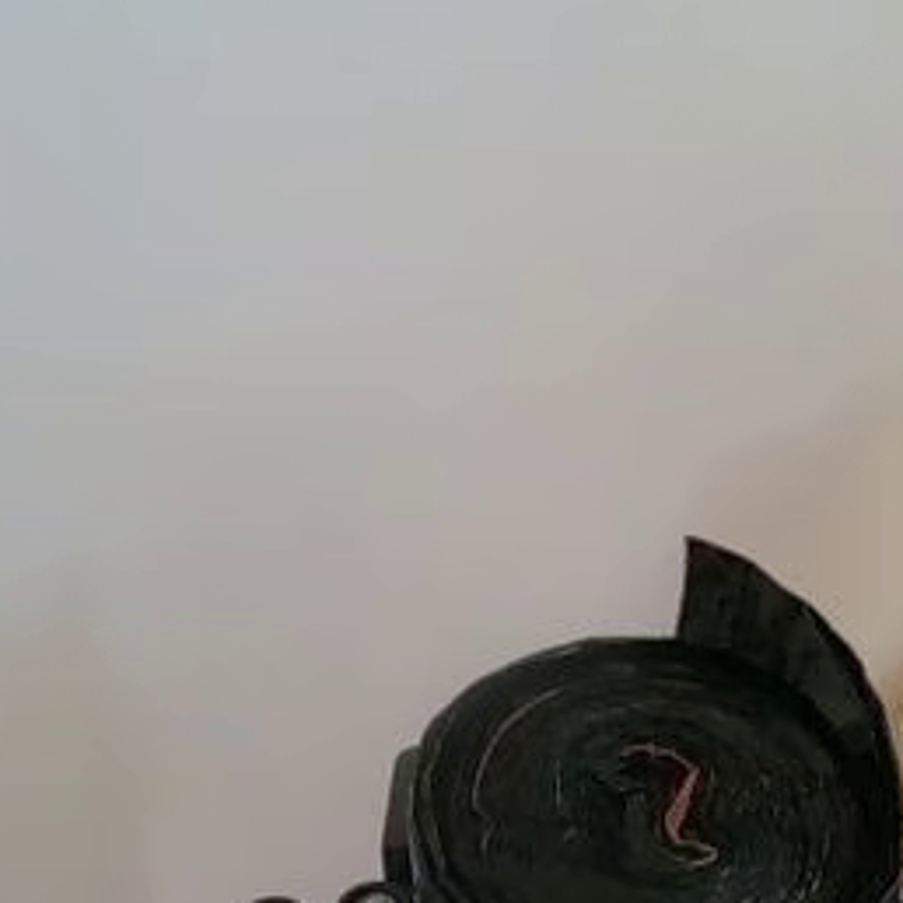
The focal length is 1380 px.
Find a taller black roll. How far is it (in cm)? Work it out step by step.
Position in the image: (656, 824)
Edge pixels: (410, 832), (899, 803)
Size in pixels = √((899 − 410)² + (832 − 803)²) = 490 px
Real size ≈ 5.1 cm
Distance = focal length × real size / size in pixels = 1380 × 5.1 / 490 = 14.4 cm
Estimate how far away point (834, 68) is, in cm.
36.4
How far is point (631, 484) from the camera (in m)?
0.349
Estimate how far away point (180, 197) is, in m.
0.233
